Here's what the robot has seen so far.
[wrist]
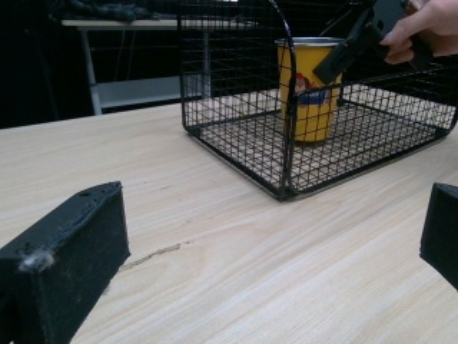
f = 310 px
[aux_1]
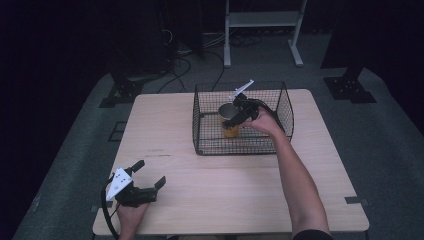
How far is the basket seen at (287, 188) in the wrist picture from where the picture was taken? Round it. 29 cm
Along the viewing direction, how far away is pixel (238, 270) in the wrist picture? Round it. 21 cm
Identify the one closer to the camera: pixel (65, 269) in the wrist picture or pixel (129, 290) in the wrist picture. pixel (65, 269) in the wrist picture
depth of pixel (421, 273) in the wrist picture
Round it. 20 cm
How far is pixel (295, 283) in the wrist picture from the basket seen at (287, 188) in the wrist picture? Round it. 11 cm
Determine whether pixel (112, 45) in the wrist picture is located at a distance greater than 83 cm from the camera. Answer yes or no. yes
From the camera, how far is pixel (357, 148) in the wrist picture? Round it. 38 cm
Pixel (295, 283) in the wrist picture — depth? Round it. 20 cm
